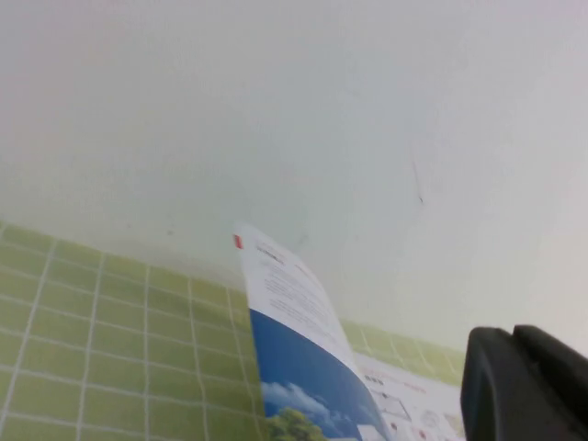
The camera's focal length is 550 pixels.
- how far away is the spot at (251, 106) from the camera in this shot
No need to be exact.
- The camera is separated from the spot at (251, 106) by 53 centimeters.
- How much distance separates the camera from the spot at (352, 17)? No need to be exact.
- The camera is separated from the spot at (352, 17) by 50 centimeters.
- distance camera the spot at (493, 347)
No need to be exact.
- Measured from the camera, the spot at (493, 347) is 10 centimeters away.
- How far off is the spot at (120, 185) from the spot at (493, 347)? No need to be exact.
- Between the spot at (493, 347) and the spot at (120, 185), the distance is 49 centimeters.
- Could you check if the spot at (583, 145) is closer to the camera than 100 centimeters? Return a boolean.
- true
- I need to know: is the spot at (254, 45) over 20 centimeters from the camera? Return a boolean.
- true
